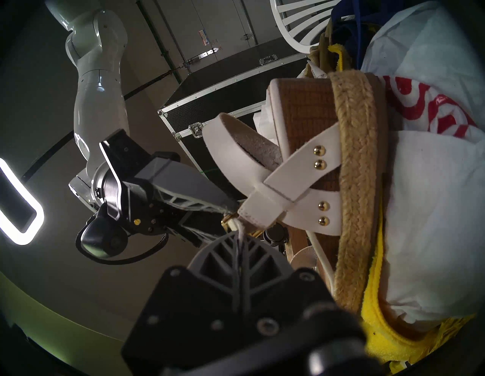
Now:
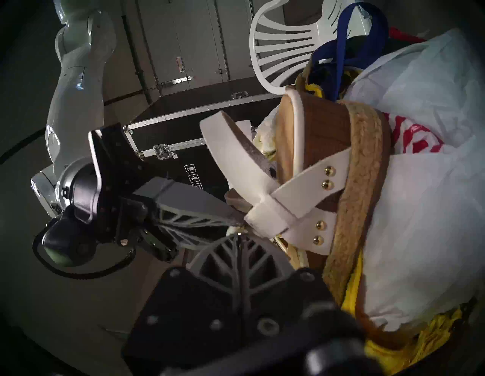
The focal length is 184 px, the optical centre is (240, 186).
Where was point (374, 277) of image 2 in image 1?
[396, 265]
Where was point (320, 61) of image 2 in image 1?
[341, 18]
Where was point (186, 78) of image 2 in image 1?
[212, 50]
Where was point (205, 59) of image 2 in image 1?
[228, 27]
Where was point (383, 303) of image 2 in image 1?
[402, 294]
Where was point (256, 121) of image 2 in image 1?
hidden
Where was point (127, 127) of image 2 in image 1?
[161, 111]
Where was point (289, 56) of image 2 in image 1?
[318, 10]
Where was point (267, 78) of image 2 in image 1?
[295, 37]
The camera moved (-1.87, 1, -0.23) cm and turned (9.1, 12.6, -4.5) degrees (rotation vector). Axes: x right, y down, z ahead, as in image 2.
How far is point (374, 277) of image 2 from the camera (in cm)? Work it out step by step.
In image 1: (396, 265)
Lens distortion: too large to triangulate
Estimated depth ≈ 10.0 cm
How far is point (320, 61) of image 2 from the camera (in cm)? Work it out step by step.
In image 1: (341, 18)
Lens distortion: too large to triangulate
Estimated depth ≈ 22.0 cm
